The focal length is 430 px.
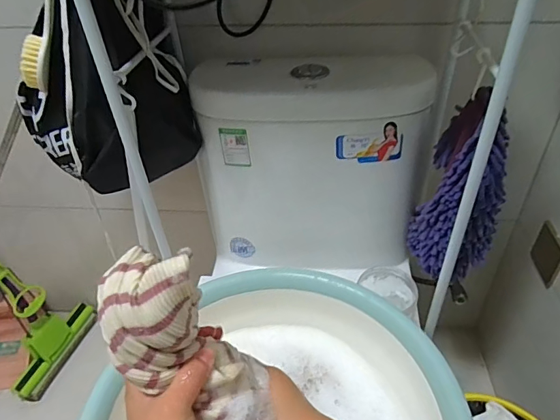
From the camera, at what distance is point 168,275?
0.946 ft

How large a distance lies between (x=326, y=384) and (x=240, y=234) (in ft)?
1.241

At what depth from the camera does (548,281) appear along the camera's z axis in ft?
2.654

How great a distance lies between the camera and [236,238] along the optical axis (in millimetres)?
807

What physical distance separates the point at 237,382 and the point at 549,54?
0.768m

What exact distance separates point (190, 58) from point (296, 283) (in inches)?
17.92

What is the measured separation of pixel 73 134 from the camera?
1.954 ft

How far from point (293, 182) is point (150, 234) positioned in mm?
273

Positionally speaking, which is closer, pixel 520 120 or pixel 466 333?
pixel 520 120

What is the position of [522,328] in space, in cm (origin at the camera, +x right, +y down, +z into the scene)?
(50.7, 24.7, 90.6)

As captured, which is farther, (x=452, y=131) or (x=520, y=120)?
(x=520, y=120)

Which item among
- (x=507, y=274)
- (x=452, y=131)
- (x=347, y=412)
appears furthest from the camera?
(x=507, y=274)

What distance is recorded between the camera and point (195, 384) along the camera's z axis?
1.042ft

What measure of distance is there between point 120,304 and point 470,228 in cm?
52.3

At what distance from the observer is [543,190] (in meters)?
0.828

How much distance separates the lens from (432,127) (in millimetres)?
777

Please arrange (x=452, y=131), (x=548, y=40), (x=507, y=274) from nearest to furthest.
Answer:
(x=452, y=131) → (x=548, y=40) → (x=507, y=274)

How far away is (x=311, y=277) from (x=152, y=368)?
0.279m

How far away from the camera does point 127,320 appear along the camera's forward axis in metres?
0.290

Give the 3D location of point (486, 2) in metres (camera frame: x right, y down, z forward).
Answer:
(0.278, -0.280, 0.585)

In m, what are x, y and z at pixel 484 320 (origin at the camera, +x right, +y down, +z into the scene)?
(0.507, 0.275, 1.077)

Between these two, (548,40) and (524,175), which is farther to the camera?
(524,175)

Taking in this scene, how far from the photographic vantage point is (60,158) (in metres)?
0.642
